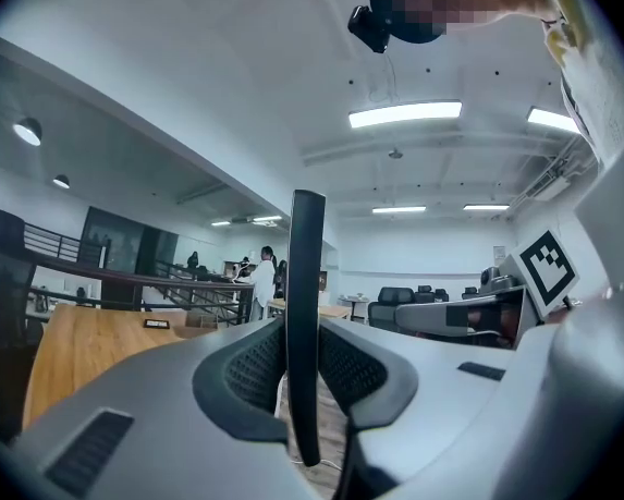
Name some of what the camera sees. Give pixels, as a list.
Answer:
- remote control (305, 289)

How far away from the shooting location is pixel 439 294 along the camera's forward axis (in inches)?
165.19

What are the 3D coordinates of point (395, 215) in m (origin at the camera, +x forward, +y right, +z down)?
(4.870, 2.667, -1.073)

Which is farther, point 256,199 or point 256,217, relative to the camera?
point 256,217

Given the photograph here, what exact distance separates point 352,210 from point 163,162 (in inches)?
237.21

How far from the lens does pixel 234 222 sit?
593.9 centimetres

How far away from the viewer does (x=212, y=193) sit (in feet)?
15.53

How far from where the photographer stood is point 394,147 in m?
2.03

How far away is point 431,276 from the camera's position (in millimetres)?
4729

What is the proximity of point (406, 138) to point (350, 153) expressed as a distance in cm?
110.1

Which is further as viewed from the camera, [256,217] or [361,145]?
[256,217]

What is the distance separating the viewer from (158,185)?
4284 millimetres

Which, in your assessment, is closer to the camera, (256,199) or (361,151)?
(256,199)

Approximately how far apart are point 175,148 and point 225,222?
563.2 centimetres

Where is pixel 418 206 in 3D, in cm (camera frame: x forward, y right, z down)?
(361.0, 264.1, -103.3)

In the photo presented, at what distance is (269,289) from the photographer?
2.62 m

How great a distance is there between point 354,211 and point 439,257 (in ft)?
10.54

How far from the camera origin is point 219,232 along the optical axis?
706.0 centimetres
